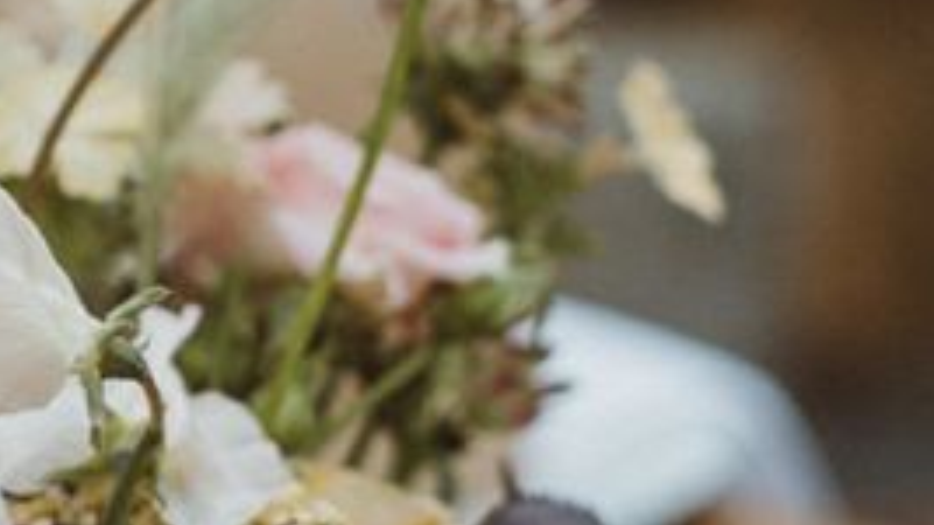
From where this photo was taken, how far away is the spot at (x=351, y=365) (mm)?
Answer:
Approximately 1025 millimetres.
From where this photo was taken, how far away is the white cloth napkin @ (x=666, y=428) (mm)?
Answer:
Approximately 1610 millimetres.
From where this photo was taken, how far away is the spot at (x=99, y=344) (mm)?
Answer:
Approximately 885 millimetres.
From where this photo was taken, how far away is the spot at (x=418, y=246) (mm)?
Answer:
Approximately 1000 millimetres.
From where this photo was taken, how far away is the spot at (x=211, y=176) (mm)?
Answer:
Approximately 1005 millimetres.
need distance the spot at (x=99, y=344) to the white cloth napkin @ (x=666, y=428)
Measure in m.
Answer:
Approximately 0.750 metres.
